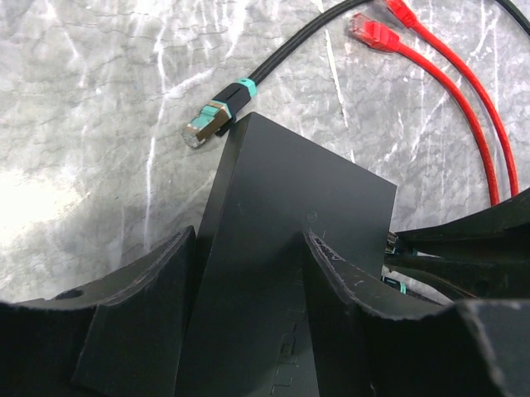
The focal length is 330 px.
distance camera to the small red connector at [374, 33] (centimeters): 21
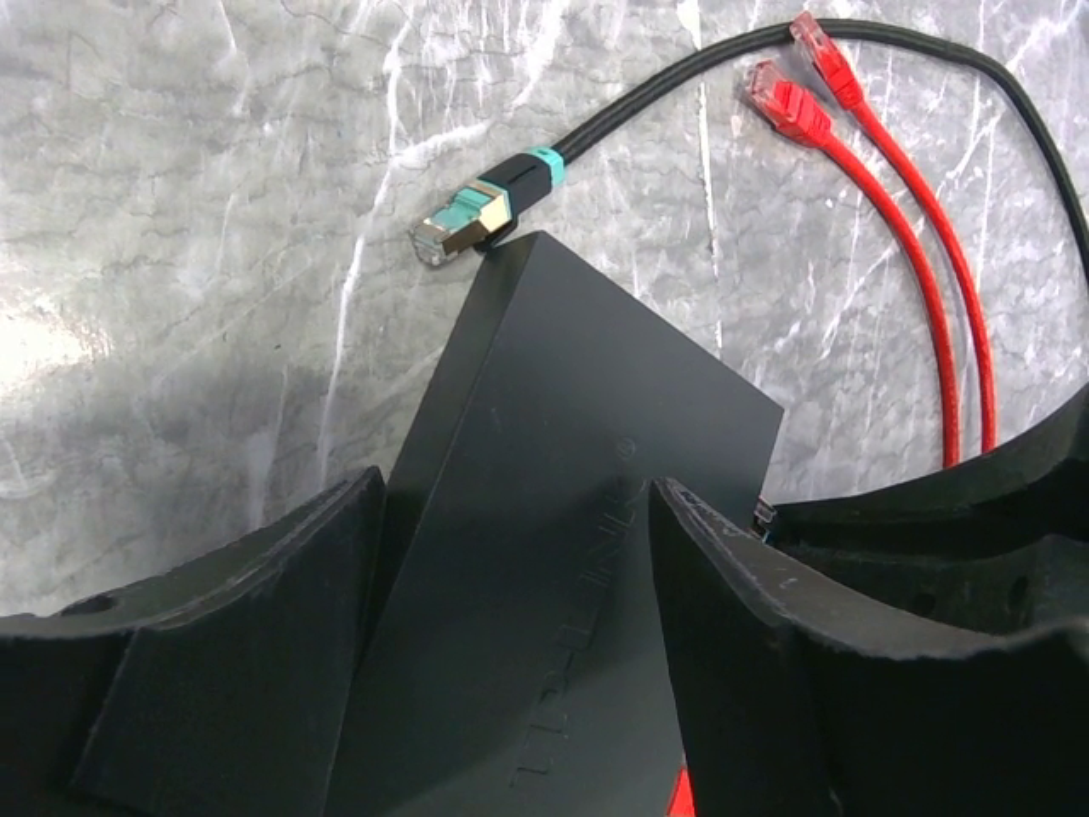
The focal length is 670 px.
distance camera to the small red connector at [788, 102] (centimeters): 23
